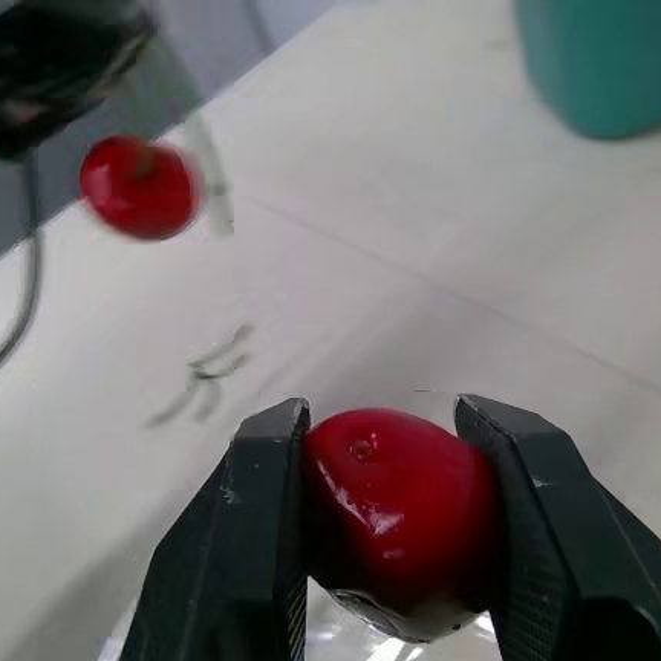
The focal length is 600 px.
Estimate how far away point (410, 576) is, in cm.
7.1
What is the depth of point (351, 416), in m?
0.085
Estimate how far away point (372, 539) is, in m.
0.072
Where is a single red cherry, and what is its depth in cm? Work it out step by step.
Location: (400, 504)
Endpoints: (404, 412), (404, 640)
Apparent size = 640 - 412 = 228 px
True size ≈ 3.0 cm
Distance from the camera = focal length · true size / apparent size = 600 · 3.0 / 228 = 7.9 cm
